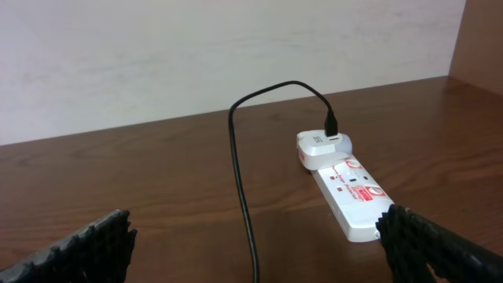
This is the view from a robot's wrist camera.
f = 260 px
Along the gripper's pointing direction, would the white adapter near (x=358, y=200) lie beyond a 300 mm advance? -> no
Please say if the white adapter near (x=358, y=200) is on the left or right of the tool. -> right
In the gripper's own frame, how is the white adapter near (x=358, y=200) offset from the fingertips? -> right by 126 mm, down by 115 mm, forward by 167 mm
